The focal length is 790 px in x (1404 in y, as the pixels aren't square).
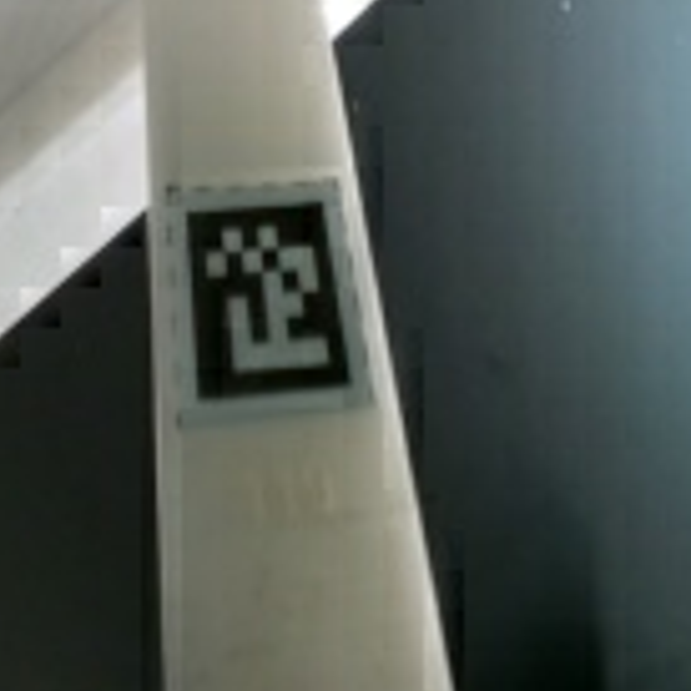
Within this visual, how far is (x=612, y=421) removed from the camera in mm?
426

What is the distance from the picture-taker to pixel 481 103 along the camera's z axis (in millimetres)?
321

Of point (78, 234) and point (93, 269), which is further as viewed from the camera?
point (93, 269)

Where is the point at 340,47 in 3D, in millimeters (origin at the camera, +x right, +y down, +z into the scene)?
(-2, -61, 292)

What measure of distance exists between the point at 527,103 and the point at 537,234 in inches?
1.63

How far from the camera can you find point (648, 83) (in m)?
0.344

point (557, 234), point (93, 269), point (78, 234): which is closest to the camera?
point (78, 234)

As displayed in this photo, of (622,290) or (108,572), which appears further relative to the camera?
(622,290)

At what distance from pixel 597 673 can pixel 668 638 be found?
4.8 centimetres

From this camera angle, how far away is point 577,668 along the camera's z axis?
51.3 centimetres

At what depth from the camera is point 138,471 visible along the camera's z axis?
0.338 meters

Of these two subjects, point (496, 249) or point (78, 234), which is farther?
point (496, 249)

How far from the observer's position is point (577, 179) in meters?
0.353

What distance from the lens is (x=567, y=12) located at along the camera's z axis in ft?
1.043

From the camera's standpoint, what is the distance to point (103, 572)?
35.4 centimetres

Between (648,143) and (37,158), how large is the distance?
254 mm

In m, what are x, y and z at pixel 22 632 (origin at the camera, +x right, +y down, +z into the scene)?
(-0.147, 0.074, 0.353)

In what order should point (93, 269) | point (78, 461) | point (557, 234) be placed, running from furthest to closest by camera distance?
point (557, 234) > point (78, 461) > point (93, 269)

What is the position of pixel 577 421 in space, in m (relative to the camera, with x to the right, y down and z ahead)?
(0.117, 0.022, 0.417)

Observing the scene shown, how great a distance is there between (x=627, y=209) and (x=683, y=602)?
0.214 m

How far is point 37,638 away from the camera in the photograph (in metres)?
0.356

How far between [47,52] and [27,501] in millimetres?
123

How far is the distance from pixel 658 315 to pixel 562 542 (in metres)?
0.092
